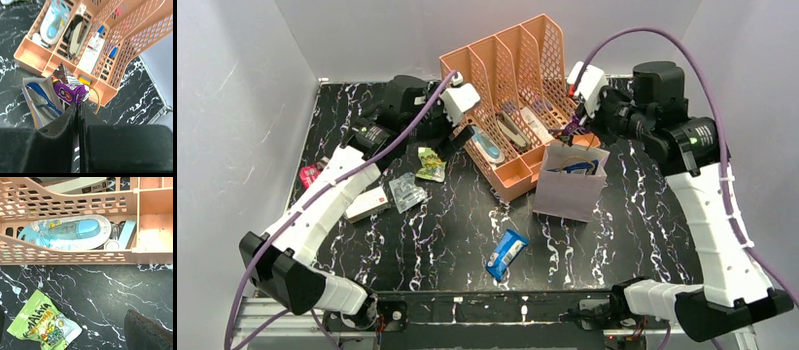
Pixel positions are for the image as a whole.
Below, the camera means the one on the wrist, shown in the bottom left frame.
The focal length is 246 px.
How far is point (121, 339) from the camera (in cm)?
39.2
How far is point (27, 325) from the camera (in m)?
0.419
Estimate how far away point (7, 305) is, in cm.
45.6
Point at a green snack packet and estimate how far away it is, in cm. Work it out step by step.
Position in the image: (47, 326)
Opposite edges: (21, 309), (68, 345)
Apparent size = √((68 − 21)² + (345 − 309)²) = 59 px
Real size ≈ 10.0 cm
Depth = focal length × real size / apparent size = 246 × 10.0 / 59 = 41.7 cm
